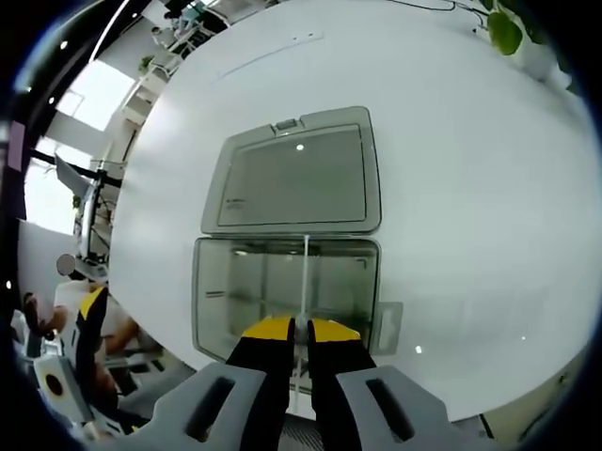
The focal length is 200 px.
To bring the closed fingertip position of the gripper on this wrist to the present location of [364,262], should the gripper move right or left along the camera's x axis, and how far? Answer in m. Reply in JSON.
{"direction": "right", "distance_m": 0.047}

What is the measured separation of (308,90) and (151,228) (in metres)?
0.358

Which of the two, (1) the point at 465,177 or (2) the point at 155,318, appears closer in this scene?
(1) the point at 465,177

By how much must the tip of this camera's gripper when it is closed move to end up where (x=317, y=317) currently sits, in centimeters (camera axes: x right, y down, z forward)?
(1.0, 1.4, 3.6)

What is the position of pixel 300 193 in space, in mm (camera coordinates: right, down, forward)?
(-1, -30, 158)

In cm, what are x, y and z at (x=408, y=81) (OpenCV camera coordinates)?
(12.9, -17.9, 16.3)

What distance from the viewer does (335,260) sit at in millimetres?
165

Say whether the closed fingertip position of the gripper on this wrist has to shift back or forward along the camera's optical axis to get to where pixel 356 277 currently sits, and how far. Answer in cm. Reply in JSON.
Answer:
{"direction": "forward", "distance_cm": 3.0}

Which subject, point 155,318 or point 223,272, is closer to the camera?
point 223,272

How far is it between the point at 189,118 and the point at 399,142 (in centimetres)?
40.7

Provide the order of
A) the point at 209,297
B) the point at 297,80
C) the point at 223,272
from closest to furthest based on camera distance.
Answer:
the point at 209,297 → the point at 223,272 → the point at 297,80

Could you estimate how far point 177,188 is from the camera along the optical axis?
28.5 cm

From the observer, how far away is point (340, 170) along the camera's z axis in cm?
14.8

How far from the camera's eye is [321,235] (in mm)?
134

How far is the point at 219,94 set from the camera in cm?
30.3

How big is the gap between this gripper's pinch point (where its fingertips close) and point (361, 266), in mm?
63

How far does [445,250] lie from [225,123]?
1.081 ft

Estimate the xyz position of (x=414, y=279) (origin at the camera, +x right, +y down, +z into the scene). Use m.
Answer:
(0.090, 0.040, 0.138)

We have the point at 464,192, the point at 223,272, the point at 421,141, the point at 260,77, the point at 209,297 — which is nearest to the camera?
the point at 464,192

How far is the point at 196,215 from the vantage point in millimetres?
248

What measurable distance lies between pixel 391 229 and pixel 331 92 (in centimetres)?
17.8

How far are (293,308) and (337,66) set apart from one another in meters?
0.309

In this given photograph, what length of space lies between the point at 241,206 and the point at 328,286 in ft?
0.351

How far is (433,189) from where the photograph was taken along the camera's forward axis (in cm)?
14.2

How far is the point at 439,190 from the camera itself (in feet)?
0.458

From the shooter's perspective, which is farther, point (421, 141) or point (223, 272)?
point (223, 272)

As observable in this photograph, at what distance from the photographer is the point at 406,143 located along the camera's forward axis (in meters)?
0.157
